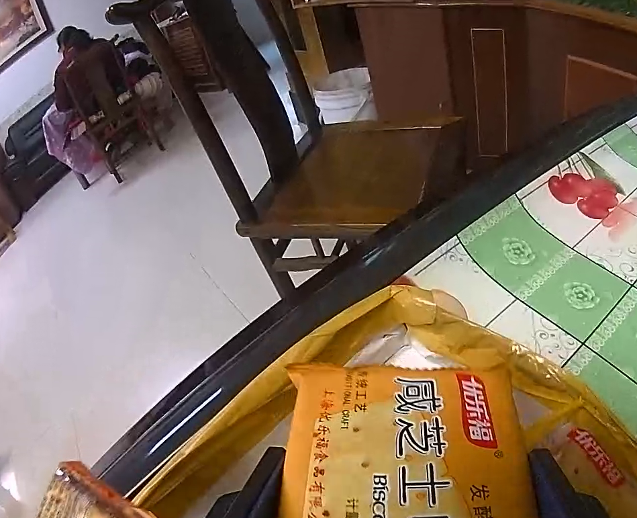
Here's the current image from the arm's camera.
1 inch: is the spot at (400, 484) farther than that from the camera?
Yes.
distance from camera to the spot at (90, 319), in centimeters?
170.3 centimeters.
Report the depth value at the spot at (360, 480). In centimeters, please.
9.0 centimeters.
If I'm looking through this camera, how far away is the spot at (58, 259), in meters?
2.302 meters.
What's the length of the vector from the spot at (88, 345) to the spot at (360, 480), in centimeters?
183.2 centimeters.
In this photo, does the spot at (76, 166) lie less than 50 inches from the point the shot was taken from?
No.
